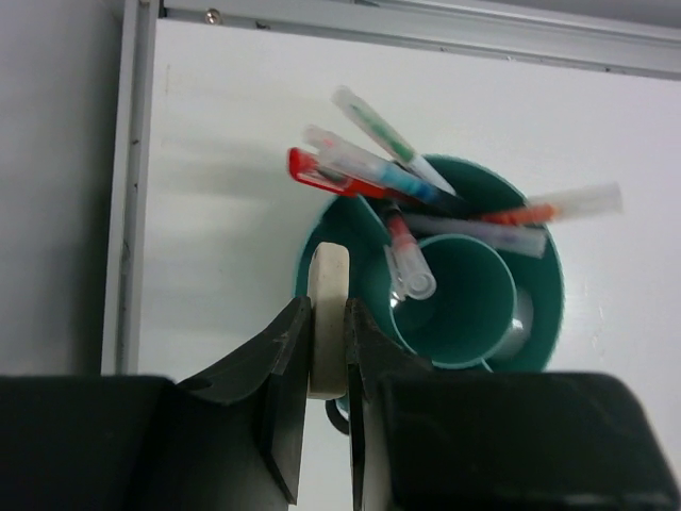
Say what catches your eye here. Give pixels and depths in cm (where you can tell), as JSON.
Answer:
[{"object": "tan eraser block", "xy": [326, 273], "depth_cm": 14.5}, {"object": "pot", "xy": [541, 289], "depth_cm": 23.3}, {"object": "green pen", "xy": [380, 126]}, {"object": "red pen", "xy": [330, 176], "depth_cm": 20.4}]

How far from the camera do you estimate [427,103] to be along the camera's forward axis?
0.318 metres

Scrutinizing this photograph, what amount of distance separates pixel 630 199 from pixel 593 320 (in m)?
0.105

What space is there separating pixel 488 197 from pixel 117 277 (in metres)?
0.269

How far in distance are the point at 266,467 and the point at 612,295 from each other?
0.353 metres

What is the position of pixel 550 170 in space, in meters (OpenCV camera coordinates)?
(0.165, -0.072, 0.329)

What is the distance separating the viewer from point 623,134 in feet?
1.112

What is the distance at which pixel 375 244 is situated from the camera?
0.707ft

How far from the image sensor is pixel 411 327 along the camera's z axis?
0.918 ft

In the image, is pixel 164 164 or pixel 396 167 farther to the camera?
pixel 164 164

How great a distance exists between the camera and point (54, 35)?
315 millimetres

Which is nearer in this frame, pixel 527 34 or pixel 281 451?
pixel 281 451

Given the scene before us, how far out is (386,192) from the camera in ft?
0.678

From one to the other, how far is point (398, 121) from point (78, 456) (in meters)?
0.314

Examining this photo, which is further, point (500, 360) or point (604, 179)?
point (604, 179)

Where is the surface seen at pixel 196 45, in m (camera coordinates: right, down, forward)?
(-0.105, -0.155, 0.295)

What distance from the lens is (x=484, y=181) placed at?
8.94 inches

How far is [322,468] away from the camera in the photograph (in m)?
0.302
